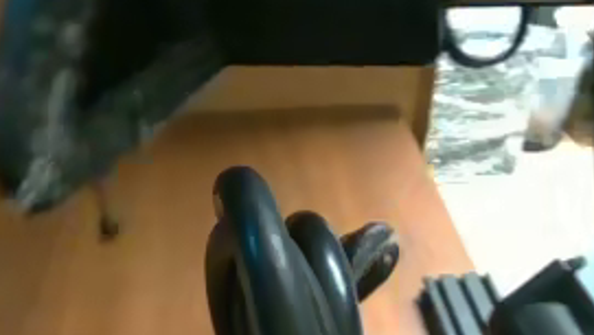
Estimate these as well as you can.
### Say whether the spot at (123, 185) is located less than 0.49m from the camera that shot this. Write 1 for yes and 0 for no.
0

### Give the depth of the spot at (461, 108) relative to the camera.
about 2.205m

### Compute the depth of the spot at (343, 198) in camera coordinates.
about 0.737m

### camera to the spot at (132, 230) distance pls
about 0.689m

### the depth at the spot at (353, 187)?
about 0.753m

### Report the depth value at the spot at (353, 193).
about 0.745m

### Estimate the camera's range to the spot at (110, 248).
about 0.666m

